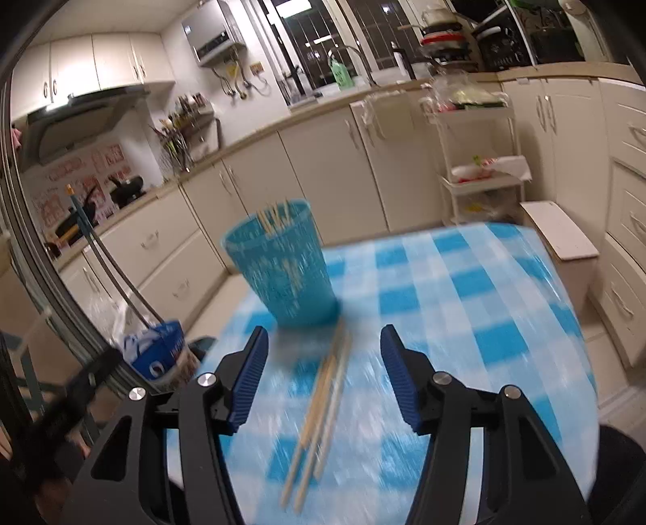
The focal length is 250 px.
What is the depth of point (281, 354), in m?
0.334
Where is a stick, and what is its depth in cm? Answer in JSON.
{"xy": [339, 380], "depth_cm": 26.8}
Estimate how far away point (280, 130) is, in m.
1.063
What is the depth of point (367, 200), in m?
1.196
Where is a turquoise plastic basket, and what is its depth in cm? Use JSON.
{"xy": [283, 267], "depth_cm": 29.7}
